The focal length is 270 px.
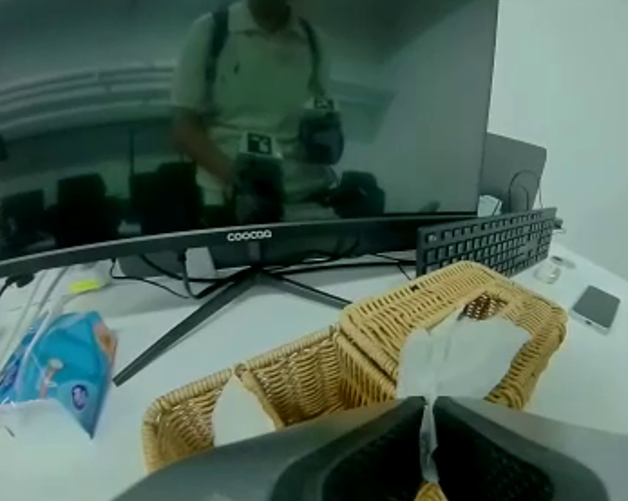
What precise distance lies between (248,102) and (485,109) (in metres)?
0.30

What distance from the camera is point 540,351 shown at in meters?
0.14

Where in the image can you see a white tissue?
(456, 355)

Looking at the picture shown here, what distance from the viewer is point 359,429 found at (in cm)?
7.7

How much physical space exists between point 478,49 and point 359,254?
1.199 ft

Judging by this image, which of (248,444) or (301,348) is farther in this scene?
(301,348)

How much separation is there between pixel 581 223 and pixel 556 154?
216 mm

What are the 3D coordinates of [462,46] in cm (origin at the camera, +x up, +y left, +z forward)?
(26.8, -16.3, 26.6)

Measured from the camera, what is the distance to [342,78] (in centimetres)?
26.4

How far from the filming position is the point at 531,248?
0.41 m

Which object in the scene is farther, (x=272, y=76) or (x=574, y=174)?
(x=574, y=174)

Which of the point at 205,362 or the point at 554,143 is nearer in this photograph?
the point at 205,362

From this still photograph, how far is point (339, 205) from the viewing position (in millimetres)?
308

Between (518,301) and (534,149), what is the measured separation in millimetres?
444

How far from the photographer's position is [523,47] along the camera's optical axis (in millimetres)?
573

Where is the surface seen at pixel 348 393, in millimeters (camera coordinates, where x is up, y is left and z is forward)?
(-109, -21, 195)

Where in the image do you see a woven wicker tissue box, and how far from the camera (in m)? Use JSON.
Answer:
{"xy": [504, 308], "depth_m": 0.188}

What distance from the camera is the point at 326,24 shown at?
24.1cm

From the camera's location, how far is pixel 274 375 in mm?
177
